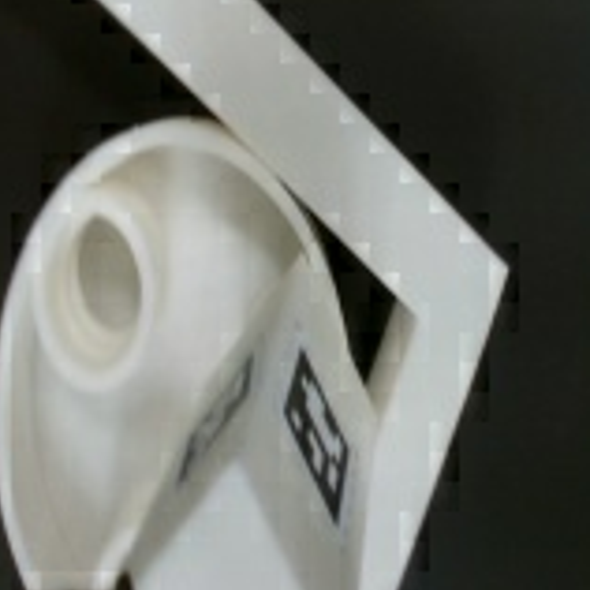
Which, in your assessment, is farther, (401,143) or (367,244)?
(401,143)

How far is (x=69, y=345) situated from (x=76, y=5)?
0.059m

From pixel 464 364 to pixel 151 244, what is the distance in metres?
0.094

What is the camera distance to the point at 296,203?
6.60 inches

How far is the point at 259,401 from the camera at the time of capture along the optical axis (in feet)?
0.388

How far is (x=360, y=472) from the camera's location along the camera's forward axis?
148mm

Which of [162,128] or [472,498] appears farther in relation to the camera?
[472,498]

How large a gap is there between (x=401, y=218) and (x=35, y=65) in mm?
116

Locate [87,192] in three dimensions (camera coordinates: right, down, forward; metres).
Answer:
(-0.055, -0.015, 0.165)

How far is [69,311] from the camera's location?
183mm

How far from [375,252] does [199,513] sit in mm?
78

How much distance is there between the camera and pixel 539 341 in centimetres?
20.2

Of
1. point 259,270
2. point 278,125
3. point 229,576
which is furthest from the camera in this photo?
point 259,270

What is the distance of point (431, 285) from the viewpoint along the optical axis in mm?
169

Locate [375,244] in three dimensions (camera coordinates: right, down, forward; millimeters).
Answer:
(23, -8, 168)

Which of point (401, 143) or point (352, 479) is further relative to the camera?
point (401, 143)

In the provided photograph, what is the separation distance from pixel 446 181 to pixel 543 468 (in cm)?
7.0

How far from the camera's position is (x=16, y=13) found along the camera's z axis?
0.622 ft

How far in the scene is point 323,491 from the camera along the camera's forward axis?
12.9cm

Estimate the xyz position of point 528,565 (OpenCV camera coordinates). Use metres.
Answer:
(0.086, 0.056, 0.211)

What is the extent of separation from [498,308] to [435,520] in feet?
0.160

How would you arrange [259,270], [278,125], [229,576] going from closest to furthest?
[229,576] → [278,125] → [259,270]

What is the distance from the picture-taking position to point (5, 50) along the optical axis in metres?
0.191
